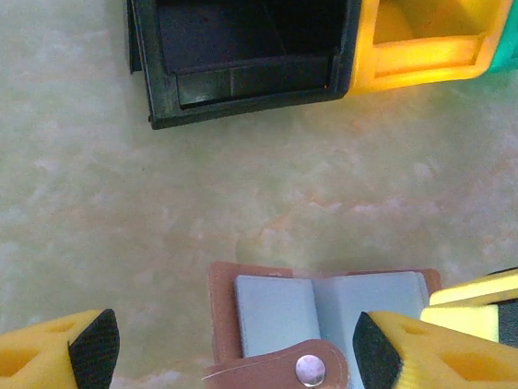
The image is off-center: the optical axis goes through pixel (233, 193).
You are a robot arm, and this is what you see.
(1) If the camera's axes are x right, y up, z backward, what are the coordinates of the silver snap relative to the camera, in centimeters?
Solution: (2.8, -6.3, -12.8)
